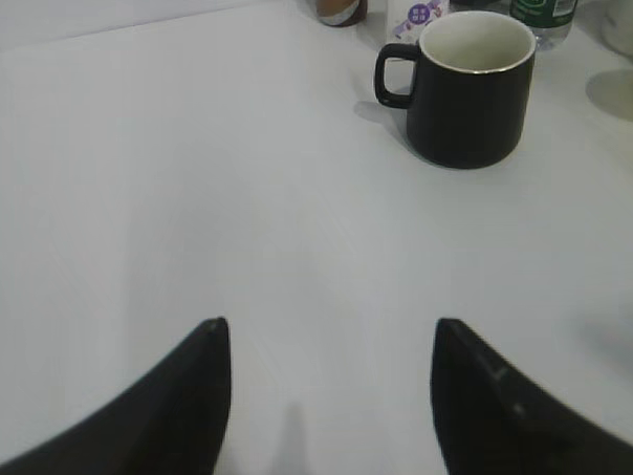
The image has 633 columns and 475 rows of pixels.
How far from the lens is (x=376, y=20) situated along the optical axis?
1.815ft

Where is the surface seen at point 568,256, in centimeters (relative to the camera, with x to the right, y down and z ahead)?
(16.3, 1.2, 33.6)

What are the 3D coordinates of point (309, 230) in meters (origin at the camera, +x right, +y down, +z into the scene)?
(-0.005, -0.005, 0.368)

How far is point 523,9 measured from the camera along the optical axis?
0.47m

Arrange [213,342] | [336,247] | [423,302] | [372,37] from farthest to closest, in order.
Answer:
1. [372,37]
2. [336,247]
3. [423,302]
4. [213,342]

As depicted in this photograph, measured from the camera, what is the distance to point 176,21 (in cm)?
58.4

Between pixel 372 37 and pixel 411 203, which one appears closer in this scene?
pixel 411 203

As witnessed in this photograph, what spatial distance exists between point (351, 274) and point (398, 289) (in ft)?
0.11

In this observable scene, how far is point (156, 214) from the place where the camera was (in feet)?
1.28

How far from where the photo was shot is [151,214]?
39.2 cm

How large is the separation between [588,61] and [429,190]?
0.23 meters

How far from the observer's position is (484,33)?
38.7 centimetres

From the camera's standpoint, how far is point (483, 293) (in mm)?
324

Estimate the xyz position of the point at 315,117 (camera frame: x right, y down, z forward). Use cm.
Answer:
(0.0, -10.6, 45.2)

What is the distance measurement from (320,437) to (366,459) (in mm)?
26

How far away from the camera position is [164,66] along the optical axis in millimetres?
526

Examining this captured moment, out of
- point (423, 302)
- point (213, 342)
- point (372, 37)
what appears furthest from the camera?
point (372, 37)

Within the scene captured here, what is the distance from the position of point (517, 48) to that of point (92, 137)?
0.36 metres

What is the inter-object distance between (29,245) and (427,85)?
1.011 ft

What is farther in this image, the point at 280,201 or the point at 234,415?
the point at 280,201

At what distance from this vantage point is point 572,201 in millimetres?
366

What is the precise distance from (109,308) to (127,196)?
0.340ft

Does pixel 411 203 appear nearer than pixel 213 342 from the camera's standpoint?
No
